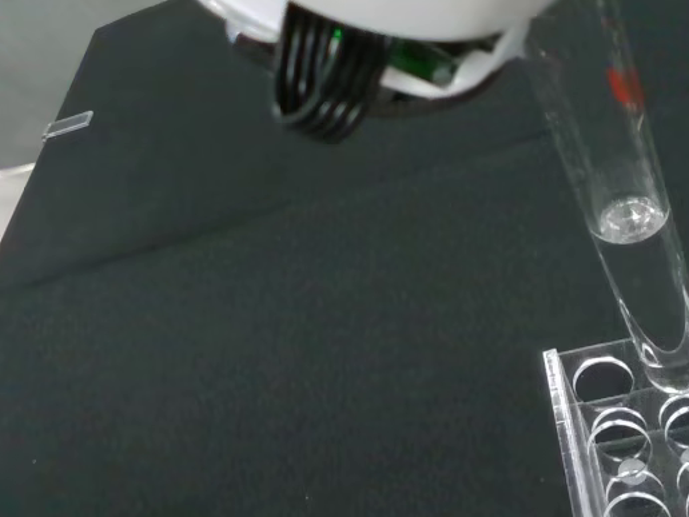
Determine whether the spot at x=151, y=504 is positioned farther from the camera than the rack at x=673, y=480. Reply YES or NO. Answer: YES.
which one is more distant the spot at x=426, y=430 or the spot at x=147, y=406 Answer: The spot at x=147, y=406.
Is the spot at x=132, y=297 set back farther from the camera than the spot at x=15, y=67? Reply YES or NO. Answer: NO.
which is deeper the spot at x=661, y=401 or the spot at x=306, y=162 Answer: The spot at x=306, y=162.
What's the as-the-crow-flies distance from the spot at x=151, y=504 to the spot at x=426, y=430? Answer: 141 mm.
